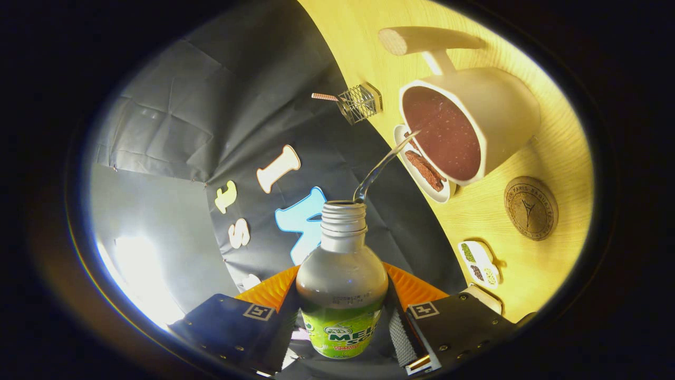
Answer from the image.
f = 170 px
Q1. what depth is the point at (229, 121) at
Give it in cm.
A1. about 72 centimeters

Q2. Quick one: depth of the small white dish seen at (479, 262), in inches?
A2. about 9 inches

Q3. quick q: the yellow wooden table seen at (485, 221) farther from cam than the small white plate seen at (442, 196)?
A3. no

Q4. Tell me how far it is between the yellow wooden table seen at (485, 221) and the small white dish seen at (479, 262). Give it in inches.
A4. about 5 inches

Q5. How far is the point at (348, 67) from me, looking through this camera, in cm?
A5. about 36 centimeters

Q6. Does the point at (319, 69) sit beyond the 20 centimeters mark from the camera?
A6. yes

